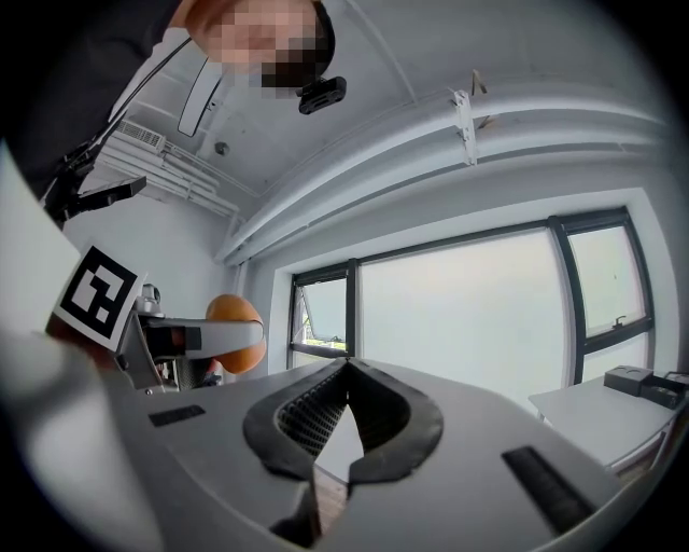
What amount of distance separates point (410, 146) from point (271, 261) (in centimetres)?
183.9

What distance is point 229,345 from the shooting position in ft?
0.39

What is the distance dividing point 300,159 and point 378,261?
1.75m

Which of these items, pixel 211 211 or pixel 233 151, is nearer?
pixel 233 151

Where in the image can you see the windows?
[463,314]

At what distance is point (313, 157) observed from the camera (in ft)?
5.78

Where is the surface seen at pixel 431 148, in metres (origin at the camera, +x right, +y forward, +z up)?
(0.424, 0.643, 0.644)

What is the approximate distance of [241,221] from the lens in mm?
2197

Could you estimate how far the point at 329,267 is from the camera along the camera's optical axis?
66.46 inches

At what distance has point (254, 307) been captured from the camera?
6.430ft

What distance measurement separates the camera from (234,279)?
7.566ft

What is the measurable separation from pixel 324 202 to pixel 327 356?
1319 millimetres

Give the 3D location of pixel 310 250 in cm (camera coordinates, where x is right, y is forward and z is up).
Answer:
(-34.1, 149.8, 23.9)

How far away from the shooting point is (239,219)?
2164 mm

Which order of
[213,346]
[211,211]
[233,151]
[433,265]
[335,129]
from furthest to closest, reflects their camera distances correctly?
[211,211] > [233,151] > [335,129] > [433,265] > [213,346]

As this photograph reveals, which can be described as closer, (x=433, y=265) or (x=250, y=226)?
(x=433, y=265)

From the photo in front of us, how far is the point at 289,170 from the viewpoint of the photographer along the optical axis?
2040 mm

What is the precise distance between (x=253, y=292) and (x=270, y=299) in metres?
0.53
